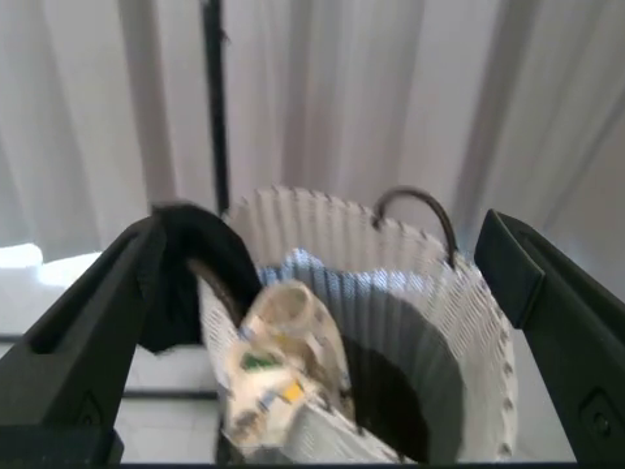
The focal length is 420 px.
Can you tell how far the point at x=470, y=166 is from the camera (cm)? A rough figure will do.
The camera is 104 cm from the point at x=470, y=166.
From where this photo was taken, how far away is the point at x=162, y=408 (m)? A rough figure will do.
It's about 0.86 m away.
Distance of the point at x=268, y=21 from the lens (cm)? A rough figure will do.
It's about 85 cm away.
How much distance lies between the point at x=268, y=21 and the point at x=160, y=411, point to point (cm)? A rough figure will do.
It's about 83 cm.
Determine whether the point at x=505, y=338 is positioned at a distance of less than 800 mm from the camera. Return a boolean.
True
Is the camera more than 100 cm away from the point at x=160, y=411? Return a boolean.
False
